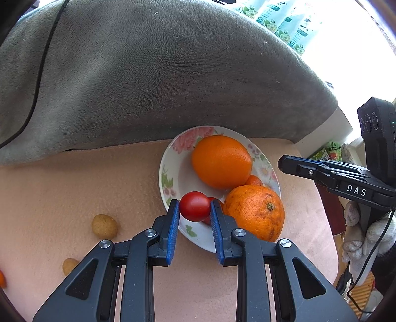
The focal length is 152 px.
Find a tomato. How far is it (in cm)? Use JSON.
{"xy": [195, 206], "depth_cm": 10.9}
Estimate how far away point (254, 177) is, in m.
0.19
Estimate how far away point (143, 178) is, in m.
0.18
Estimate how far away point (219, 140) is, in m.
0.17
